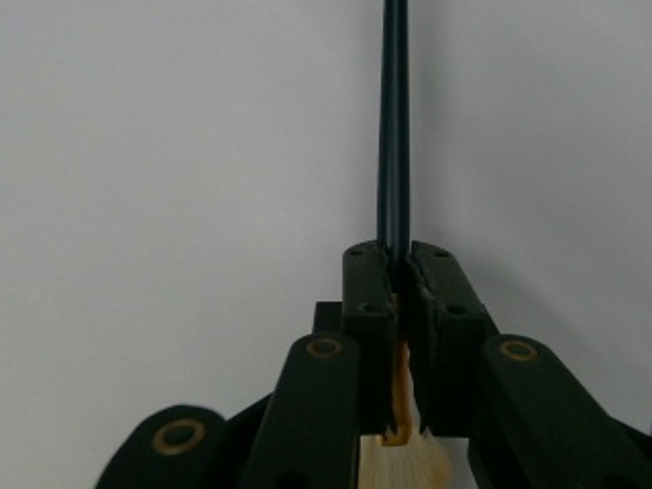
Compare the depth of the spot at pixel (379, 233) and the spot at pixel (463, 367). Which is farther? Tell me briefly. It would be the spot at pixel (379, 233).
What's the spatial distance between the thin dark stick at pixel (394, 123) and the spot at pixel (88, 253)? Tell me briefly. Close to 10.0 cm.
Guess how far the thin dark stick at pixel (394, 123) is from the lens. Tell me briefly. Depth: 9.3 cm.
